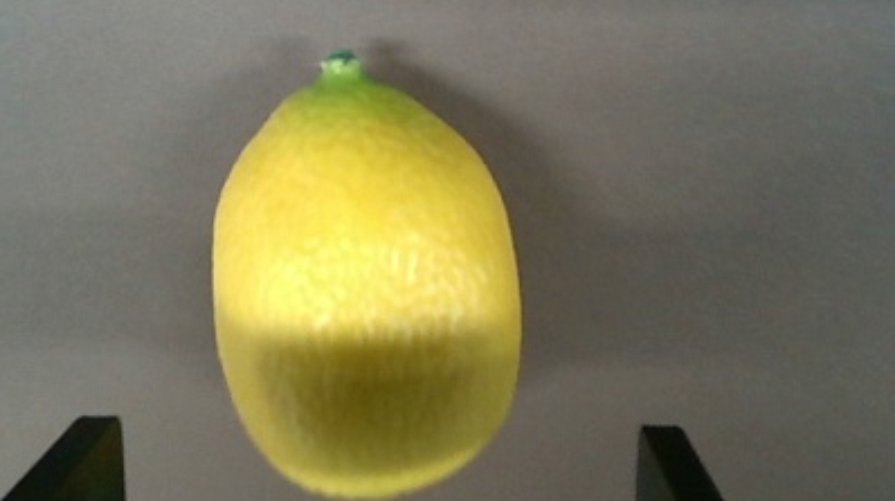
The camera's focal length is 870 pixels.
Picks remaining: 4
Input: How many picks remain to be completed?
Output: 4 picks
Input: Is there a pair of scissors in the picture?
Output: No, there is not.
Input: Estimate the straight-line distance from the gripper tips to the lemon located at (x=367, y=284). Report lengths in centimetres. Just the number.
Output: 3.7
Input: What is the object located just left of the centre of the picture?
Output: It is a yellow lemon with a green stem end.
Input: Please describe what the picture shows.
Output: The picture shows a yellow lemon with a green tip resting on a plain grey surface, with two dark gripper fingers visible at the bottom edge.
